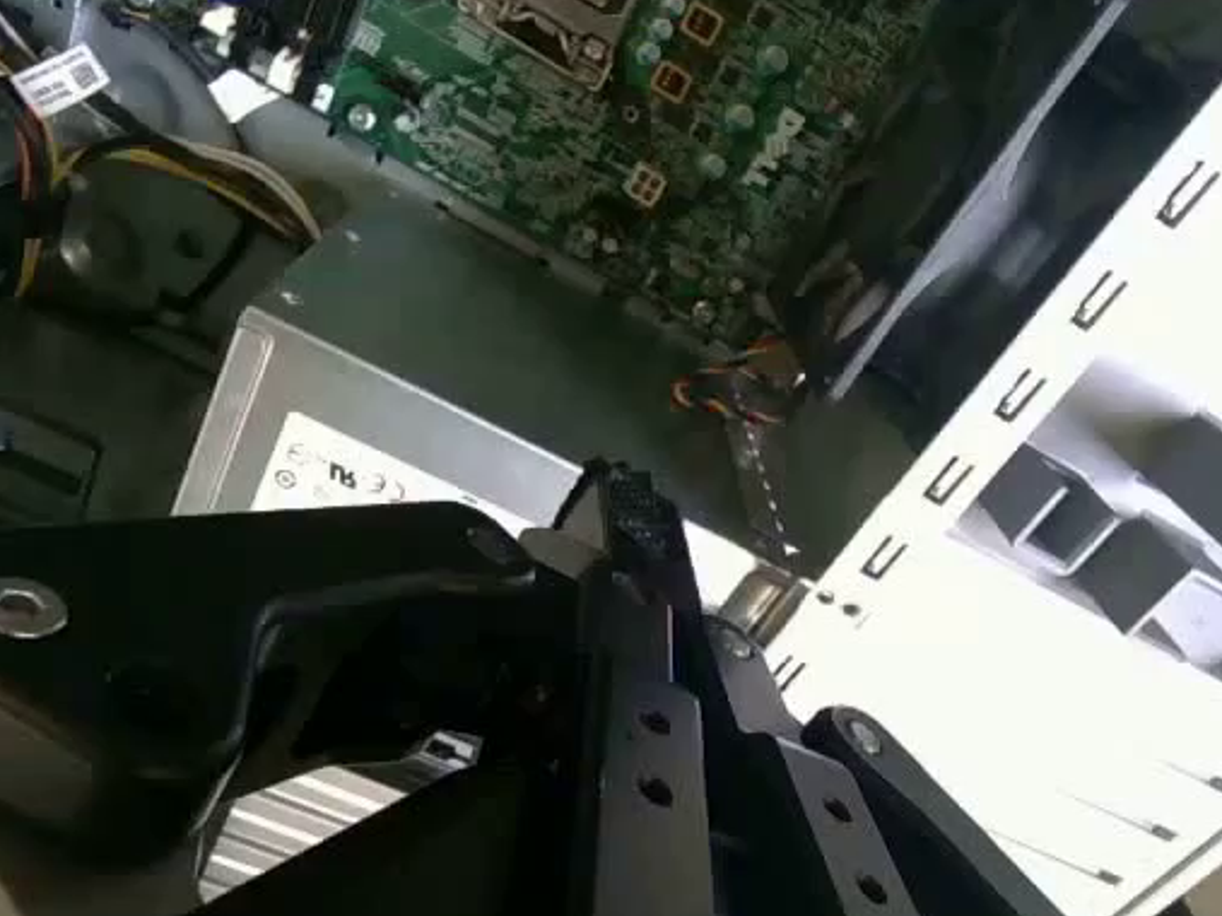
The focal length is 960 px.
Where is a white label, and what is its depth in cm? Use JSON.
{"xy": [66, 78], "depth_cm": 28.8}
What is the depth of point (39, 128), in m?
0.29
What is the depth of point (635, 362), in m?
0.30
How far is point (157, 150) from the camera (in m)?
0.32
